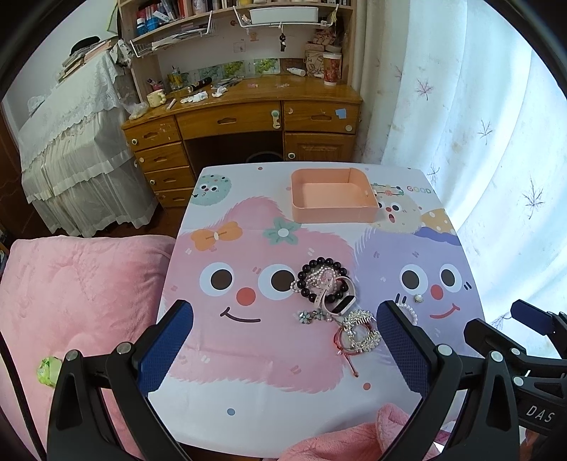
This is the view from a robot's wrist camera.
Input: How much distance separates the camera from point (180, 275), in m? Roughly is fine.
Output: Depth: 0.39 meters.
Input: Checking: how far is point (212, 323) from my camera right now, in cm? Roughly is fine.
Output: 34 centimeters from the camera.
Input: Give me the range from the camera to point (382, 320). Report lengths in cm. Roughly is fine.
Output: I'd say 10 centimeters.
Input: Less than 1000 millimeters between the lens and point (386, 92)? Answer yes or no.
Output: yes
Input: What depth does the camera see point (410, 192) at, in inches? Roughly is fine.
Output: It's 20 inches away.
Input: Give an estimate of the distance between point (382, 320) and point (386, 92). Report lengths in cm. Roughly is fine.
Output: Around 78 centimeters, point to point.
